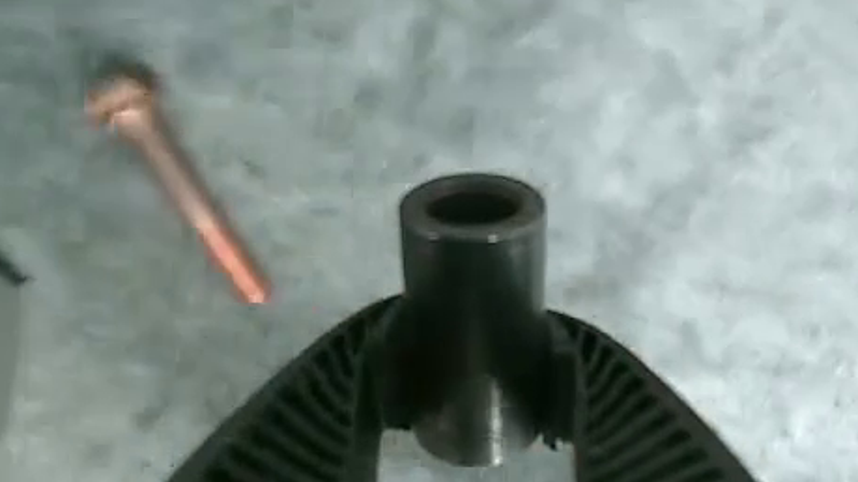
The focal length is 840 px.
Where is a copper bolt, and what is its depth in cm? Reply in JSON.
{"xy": [122, 101], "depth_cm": 22.2}
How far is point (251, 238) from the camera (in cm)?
23.9
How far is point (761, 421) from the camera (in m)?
0.251
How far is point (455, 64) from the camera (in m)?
0.220
